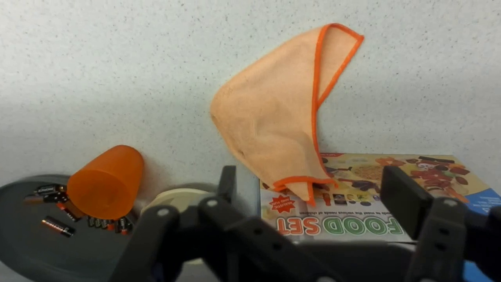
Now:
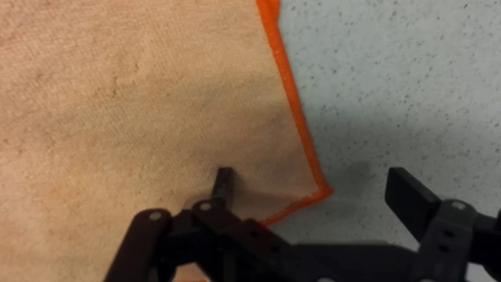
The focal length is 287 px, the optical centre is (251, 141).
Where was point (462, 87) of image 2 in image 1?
out of view
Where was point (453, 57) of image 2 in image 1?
out of view
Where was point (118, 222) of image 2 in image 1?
[296, 94]
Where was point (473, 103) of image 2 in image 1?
out of view
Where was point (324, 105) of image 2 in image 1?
[387, 14]
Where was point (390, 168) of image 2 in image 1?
on the gripper
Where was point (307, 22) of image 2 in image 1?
out of view
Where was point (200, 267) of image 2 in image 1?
on the gripper
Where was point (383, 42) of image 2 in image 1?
out of view
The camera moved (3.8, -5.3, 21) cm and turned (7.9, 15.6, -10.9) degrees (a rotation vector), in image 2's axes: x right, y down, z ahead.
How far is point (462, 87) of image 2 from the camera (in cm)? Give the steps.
Same point in image 1: out of view, so can't triangulate
Depth ≈ 16.1 cm
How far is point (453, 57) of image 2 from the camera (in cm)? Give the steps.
Same point in image 1: out of view, so can't triangulate
Depth ≈ 15.3 cm
